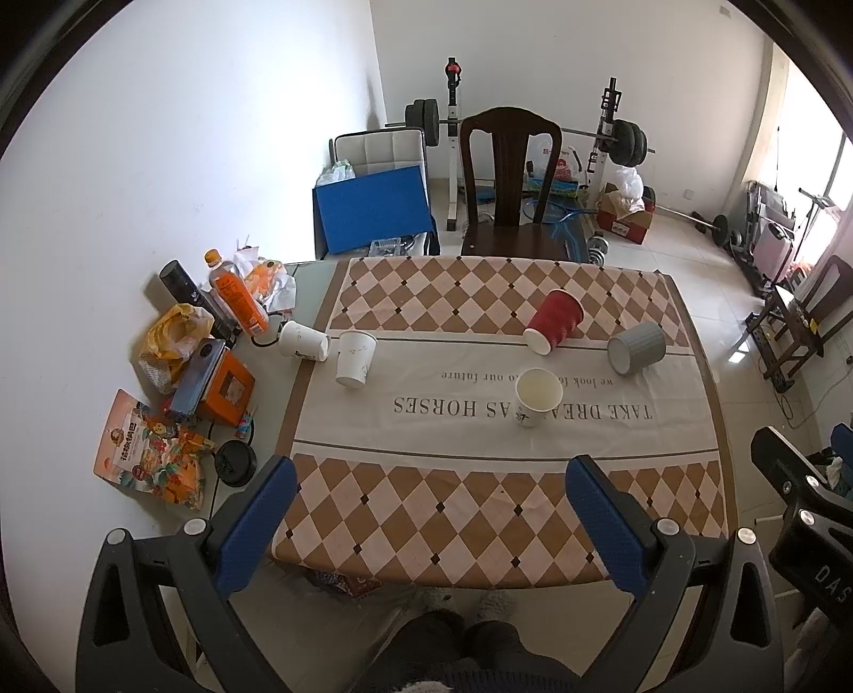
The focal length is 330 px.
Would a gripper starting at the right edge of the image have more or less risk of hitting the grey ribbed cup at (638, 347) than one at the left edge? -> More.
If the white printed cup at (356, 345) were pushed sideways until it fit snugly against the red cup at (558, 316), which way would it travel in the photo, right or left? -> Right.
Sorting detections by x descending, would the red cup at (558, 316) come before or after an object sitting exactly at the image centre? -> Before.
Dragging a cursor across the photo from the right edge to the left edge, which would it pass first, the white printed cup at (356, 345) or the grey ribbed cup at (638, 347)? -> The grey ribbed cup.
